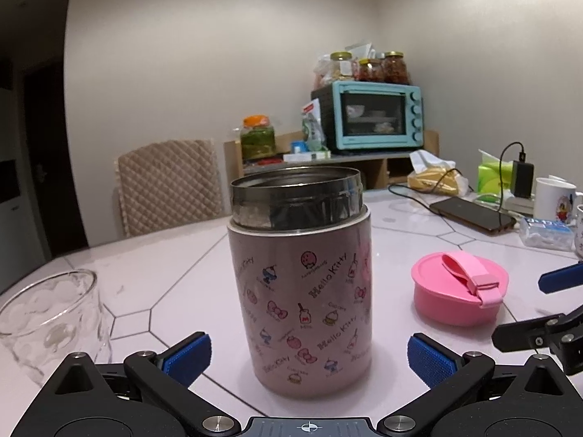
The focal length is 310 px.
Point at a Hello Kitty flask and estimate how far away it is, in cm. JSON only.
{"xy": [299, 225], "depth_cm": 14.5}
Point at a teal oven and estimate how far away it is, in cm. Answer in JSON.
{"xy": [363, 116], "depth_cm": 119.1}
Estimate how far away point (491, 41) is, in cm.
77.2
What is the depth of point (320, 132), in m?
1.192
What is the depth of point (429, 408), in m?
0.066
